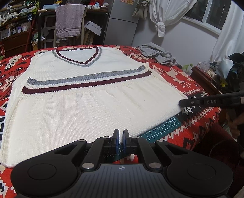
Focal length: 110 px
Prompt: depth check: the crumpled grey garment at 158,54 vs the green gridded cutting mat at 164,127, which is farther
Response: crumpled grey garment

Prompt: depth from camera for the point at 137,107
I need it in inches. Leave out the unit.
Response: 8.9

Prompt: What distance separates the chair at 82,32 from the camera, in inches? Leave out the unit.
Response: 38.8

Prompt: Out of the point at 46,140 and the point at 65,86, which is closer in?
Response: point at 46,140

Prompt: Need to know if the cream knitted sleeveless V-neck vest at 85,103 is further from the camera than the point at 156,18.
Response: no

